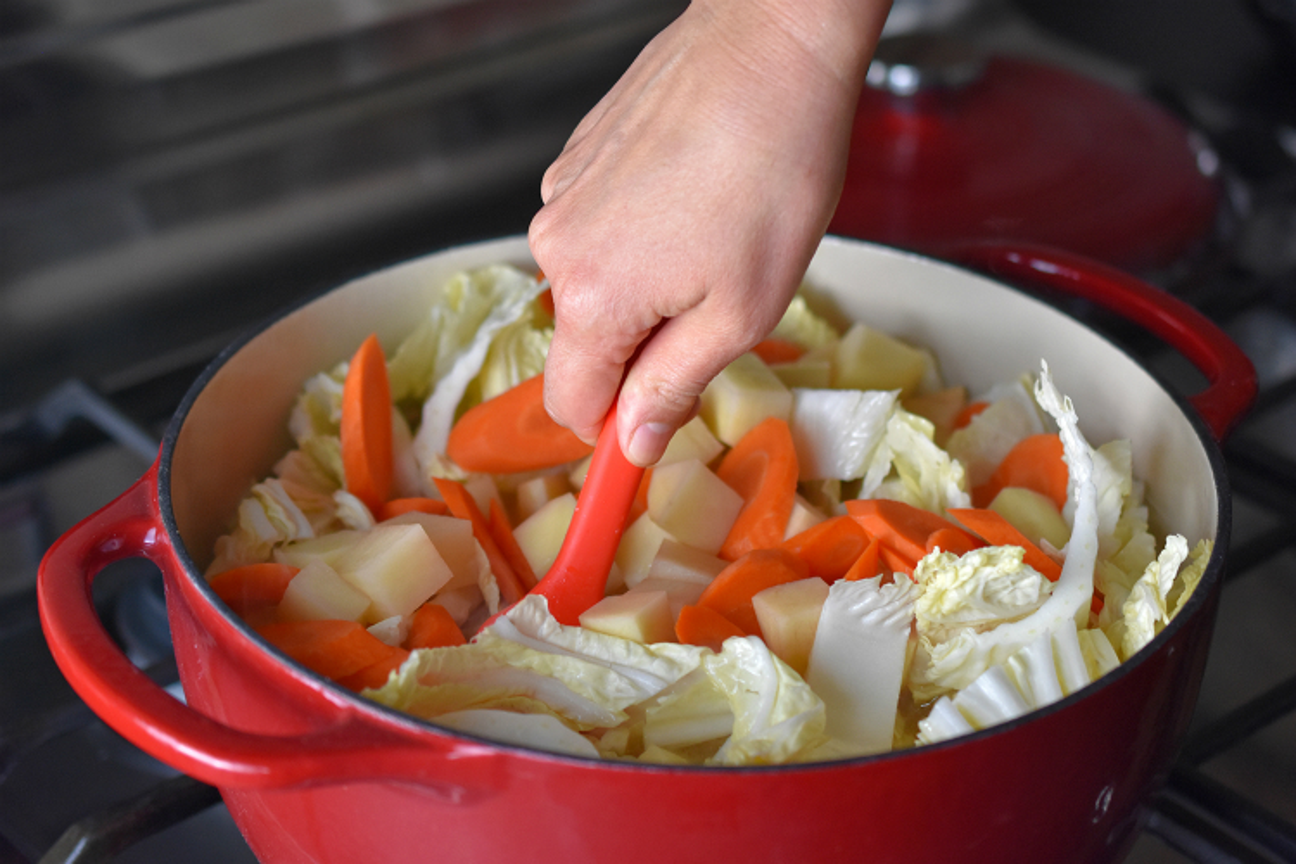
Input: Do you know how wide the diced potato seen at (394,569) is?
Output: About 23 mm.
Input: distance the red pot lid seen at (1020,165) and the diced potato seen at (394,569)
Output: Estimated: 312 mm.
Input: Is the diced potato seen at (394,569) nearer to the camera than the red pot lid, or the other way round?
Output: The diced potato is closer.
